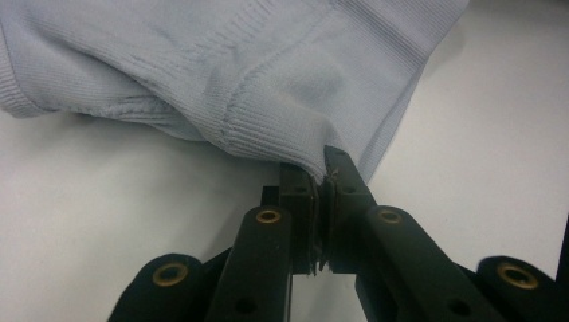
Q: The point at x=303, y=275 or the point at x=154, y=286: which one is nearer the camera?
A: In this photo, of the point at x=303, y=275 and the point at x=154, y=286, the one closer to the camera is the point at x=154, y=286.
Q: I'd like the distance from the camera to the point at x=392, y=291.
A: Seen from the camera, the point at x=392, y=291 lies at a depth of 2.3 inches.
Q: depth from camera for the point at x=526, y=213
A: The z-distance from the camera to the point at x=526, y=213 is 5.2 inches.
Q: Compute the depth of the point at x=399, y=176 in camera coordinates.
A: Measured from the camera, the point at x=399, y=176 is 5.4 inches away.
